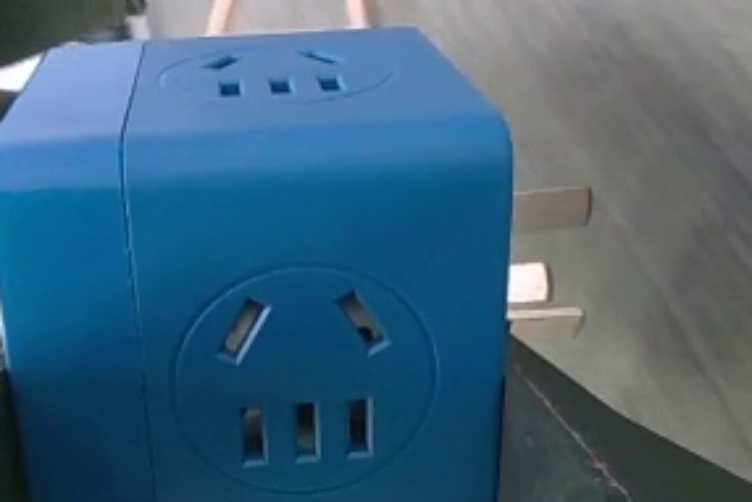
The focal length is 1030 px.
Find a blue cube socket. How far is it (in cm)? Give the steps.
Location: (248, 232)
Edges: (4, 315), (506, 289)
Apparent size = √((506 − 4)² + (315 − 289)²) = 503 px
True size ≈ 5.7 cm
Depth = focal length × true size / apparent size = 1030 × 5.7 / 503 = 11.7 cm
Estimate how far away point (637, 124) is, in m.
0.167
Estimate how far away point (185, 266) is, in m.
0.113
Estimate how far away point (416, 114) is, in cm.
11.7
